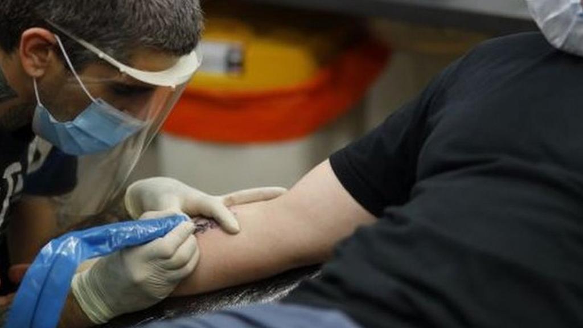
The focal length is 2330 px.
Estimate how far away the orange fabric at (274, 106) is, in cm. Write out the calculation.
Opposite edges: (162, 127), (381, 70)
Real size: about 37.0 cm
Size in pixels = sqrt((381 - 162)^2 + (127 - 70)^2) = 226 px
Distance = focal length * real size / size in pixels = 2330 * 37.0 / 226 = 381.5 cm
